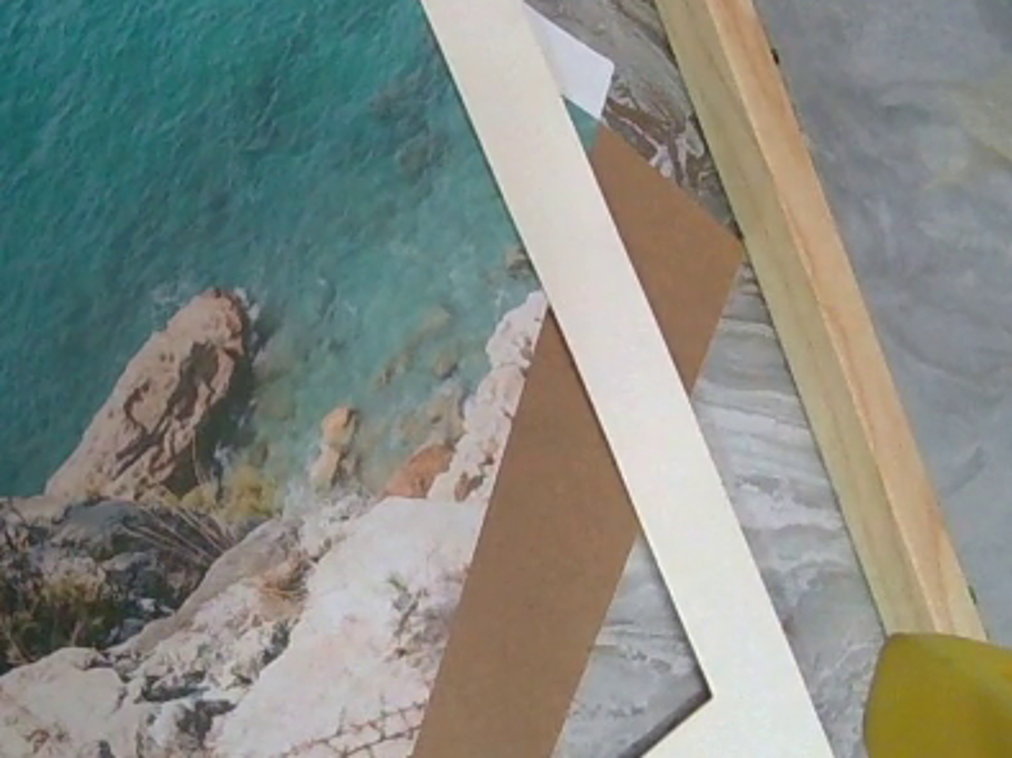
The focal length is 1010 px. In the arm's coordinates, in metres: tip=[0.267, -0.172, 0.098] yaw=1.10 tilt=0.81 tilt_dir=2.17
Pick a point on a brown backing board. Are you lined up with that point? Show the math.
Brown backing board: pixel (566, 546)
Going straight down, the gripper lands at: (160, 637)
Error right in the image ≈ 0.082 m
Error up in the image ≈ 0.016 m
Image right, in the arm's axes = (cos(yaw), sin(yaw)) = (cos(1.10), sin(1.10)) = (0.454, 0.891)
Image up, in the arm's axes = (-sin(yaw), cos(yaw)) = (-0.891, 0.454)
Move = error right × image right + error up × image up = 0.082 × (0.454, 0.891) + 0.016 × (-0.891, 0.454) = (0.023, 0.080) m
Goal = tip + move = (0.267, -0.172) + (0.023, 0.080) = (0.290, -0.092) m
Distance to move = √(0.023² + 0.080²) = 0.083 m
Lined up (within 0.02 m)? 0.083 ≥ 0.02, so no
